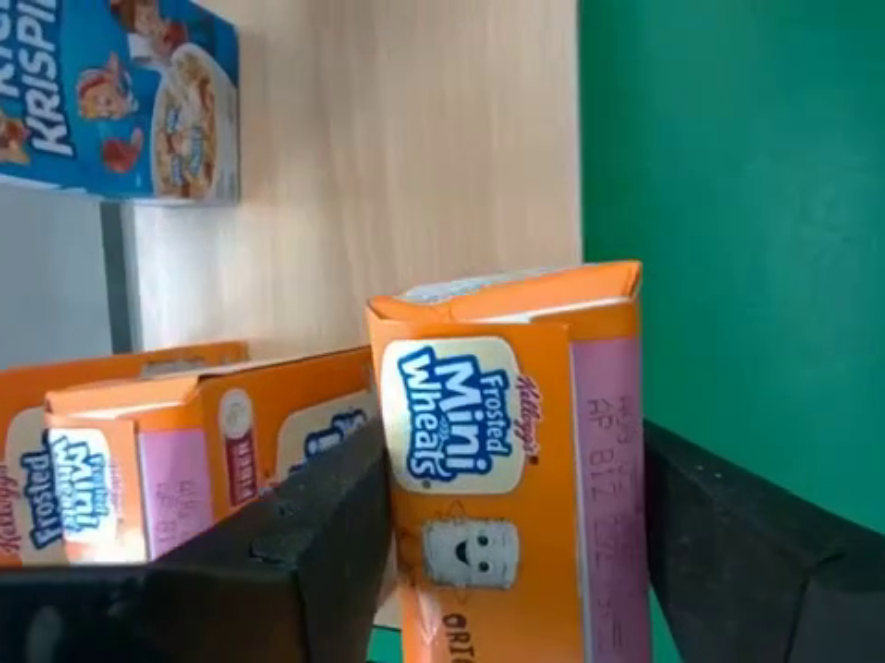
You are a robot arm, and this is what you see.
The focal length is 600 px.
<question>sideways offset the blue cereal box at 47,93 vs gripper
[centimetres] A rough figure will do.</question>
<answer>13 cm left</answer>
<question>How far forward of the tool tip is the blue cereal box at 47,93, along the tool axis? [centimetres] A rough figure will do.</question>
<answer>8 cm</answer>
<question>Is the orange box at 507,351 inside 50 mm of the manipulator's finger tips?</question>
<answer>yes</answer>
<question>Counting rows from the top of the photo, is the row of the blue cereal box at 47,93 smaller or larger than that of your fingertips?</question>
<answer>smaller</answer>
